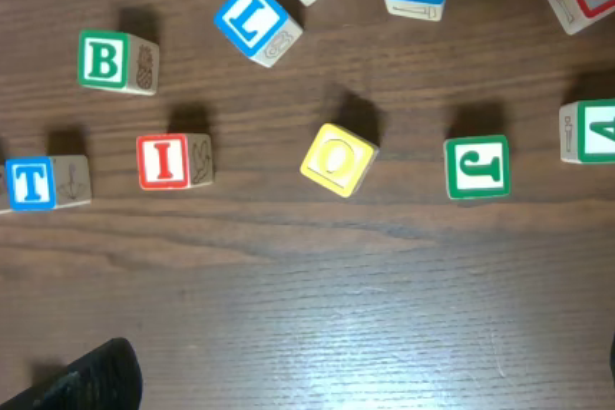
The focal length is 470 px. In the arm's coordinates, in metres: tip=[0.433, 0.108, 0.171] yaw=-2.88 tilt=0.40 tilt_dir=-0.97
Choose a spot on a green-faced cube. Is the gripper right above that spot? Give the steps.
Green-faced cube: pixel (478, 154)
Going straight down, the gripper lands at: (404, 241)
Gap right in the image ≈ 0.037 m
Gap up in the image ≈ 0.049 m
Image right, in the arm's axes = (cos(yaw), sin(yaw)) = (cos(-2.88), sin(-2.88)) = (-0.966, -0.259)
Image up, in the arm's axes = (-sin(yaw), cos(yaw)) = (0.259, -0.966)
Move = gap right · image right + gap up · image up = 0.037 · (-0.966, -0.259) + 0.049 · (0.259, -0.966) = (-0.023, -0.057) m
Target = tip + move = (0.433, 0.108) + (-0.023, -0.057) = (0.410, 0.051) m
Distance to move = √((-0.023)² + (-0.057)²) = 0.061 m
Lined up (within 0.02 m)? 0.061 ≥ 0.02, so no
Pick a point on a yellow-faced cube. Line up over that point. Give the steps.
Yellow-faced cube: pixel (341, 154)
Going straight down, the gripper lands at: (404, 241)
Gap right in the image ≈ -0.031 m
Gap up in the image ≈ 0.049 m
Image right, in the arm's axes = (cos(yaw), sin(yaw)) = (cos(-2.88), sin(-2.88)) = (-0.966, -0.259)
Image up, in the arm's axes = (-sin(yaw), cos(yaw)) = (0.259, -0.966)
Move = gap right · image right + gap up · image up = -0.031 · (-0.966, -0.259) + 0.049 · (0.259, -0.966) = (0.043, -0.039) m
Target = tip + move = (0.433, 0.108) + (0.043, -0.039) = (0.476, 0.069) m
Distance to move = √(0.043² + (-0.039)²) = 0.058 m
Already lined up (within 0.02 m)? 0.058 ≥ 0.02, so no
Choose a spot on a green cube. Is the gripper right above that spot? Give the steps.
Green cube: pixel (602, 126)
Going straight down, the gripper lands at: (404, 241)
Gap right in the image ≈ 0.095 m
Gap up in the image ≈ 0.062 m
Image right, in the arm's axes = (cos(yaw), sin(yaw)) = (cos(-2.88), sin(-2.88)) = (-0.966, -0.259)
Image up, in the arm's axes = (-sin(yaw), cos(yaw)) = (0.259, -0.966)
Move = gap right · image right + gap up · image up = 0.095 · (-0.966, -0.259) + 0.062 · (0.259, -0.966) = (-0.076, -0.084) m
Target = tip + move = (0.433, 0.108) + (-0.076, -0.084) = (0.357, 0.024) m
Distance to move = √((-0.076)² + (-0.084)²) = 0.113 m
Lined up (within 0.02 m)? 0.113 ≥ 0.02, so no
